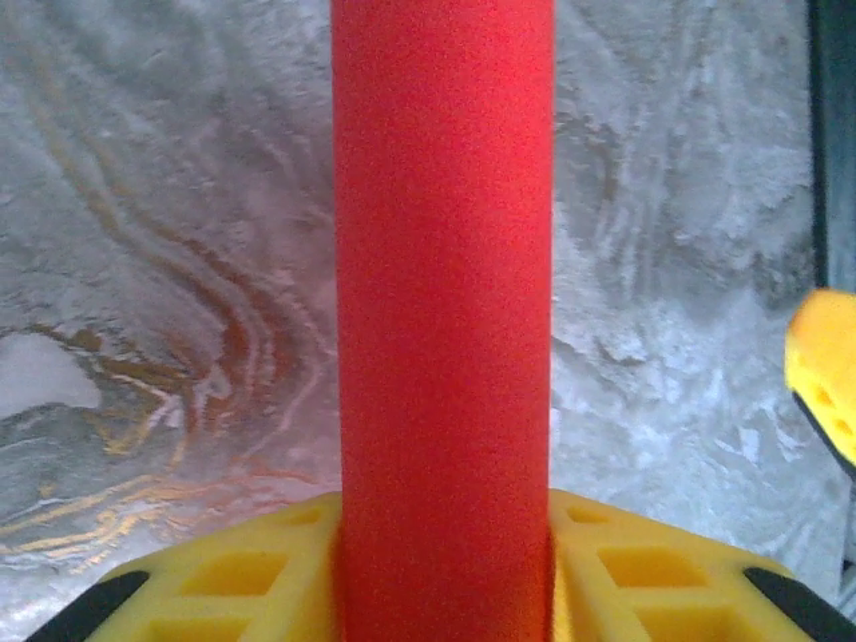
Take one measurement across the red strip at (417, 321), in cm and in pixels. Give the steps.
Physical size ≈ 2.7 cm
Edges: (339, 321), (550, 321)
Apparent size = 550 - 339 = 211 px
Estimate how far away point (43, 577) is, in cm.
11.2
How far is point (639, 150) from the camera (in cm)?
22.4
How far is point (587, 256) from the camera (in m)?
0.211
